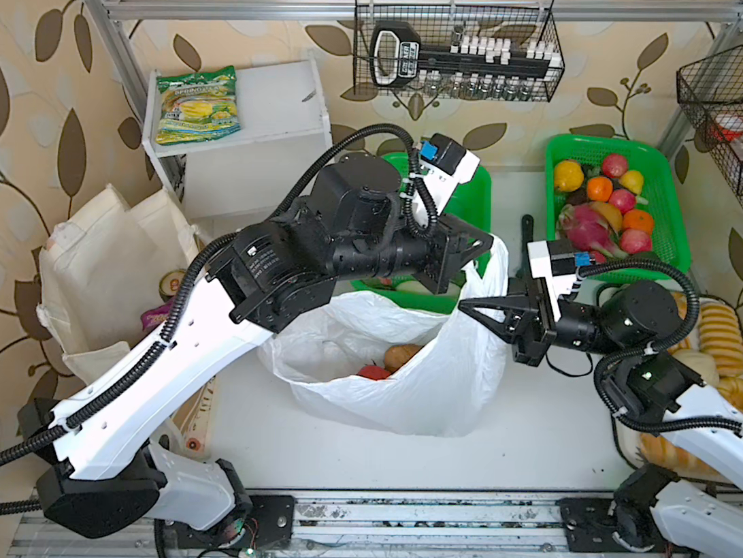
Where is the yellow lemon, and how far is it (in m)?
(569, 175), 1.096 m
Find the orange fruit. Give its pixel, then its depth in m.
(599, 188), 1.106 m
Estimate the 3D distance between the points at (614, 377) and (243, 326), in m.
0.41
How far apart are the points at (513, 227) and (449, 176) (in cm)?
66.8
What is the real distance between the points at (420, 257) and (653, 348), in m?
0.25
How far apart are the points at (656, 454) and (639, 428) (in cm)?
31.7
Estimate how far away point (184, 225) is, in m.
0.76
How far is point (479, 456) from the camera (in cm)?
81.4
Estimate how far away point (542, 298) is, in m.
0.59
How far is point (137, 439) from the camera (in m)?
0.41
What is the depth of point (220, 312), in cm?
39.4
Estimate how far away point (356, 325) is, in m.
0.72
